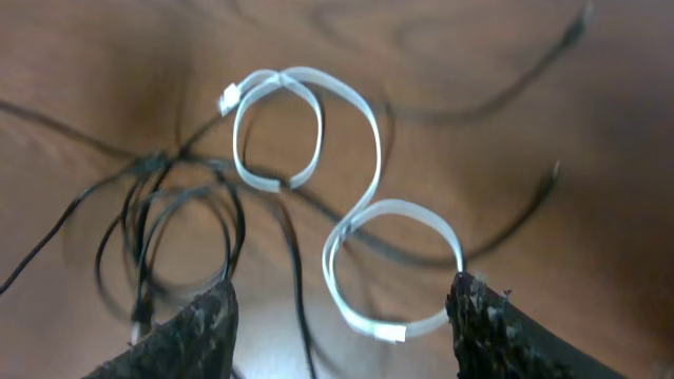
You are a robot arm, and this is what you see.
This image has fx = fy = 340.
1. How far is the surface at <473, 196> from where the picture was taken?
Somewhere near 27.5 centimetres.
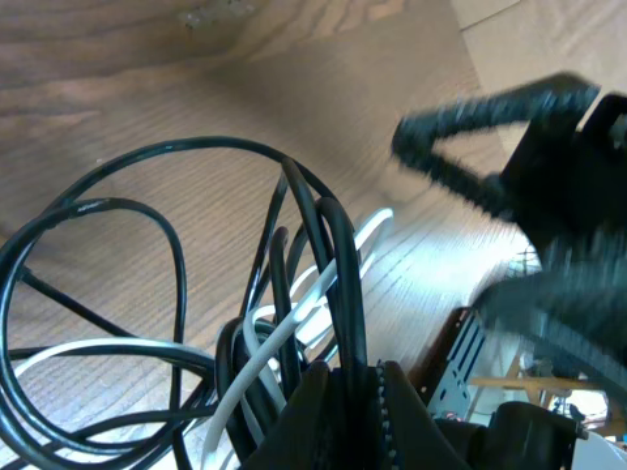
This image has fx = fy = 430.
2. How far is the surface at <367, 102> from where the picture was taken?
Somewhere near 49.3 centimetres.
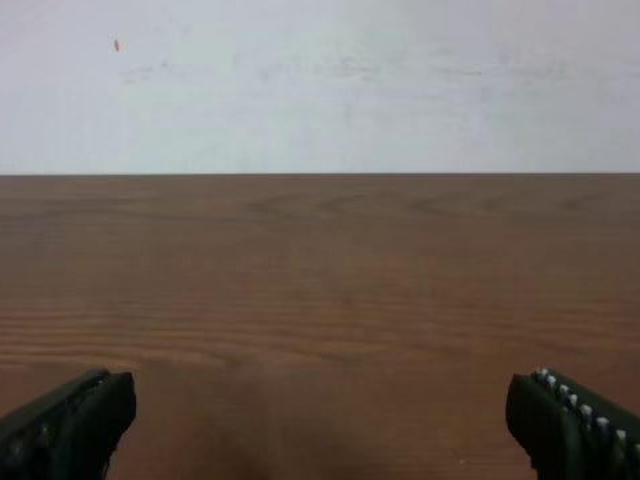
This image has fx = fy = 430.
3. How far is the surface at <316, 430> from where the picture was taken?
Somewhere near 27.1 centimetres.
